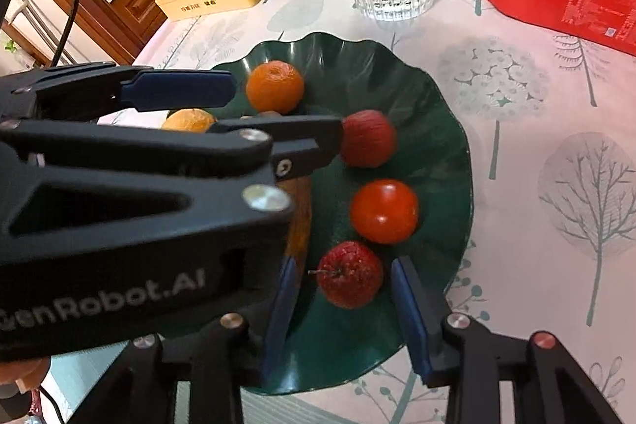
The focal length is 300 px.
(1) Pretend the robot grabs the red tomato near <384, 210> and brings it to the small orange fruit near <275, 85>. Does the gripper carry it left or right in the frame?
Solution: Left
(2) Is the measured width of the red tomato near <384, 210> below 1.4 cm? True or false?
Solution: False
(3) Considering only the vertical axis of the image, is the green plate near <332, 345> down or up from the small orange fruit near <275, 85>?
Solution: Down
